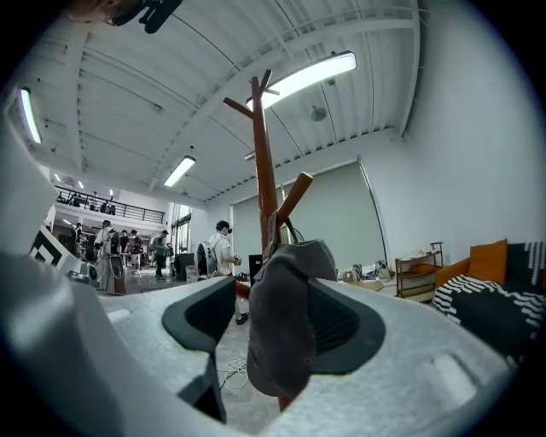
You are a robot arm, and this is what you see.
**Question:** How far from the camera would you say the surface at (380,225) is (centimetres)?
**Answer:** 181.8 centimetres

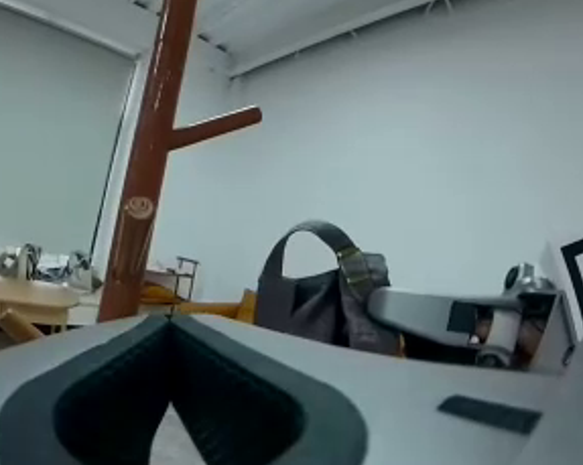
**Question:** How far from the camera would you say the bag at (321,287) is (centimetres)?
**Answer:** 27.6 centimetres

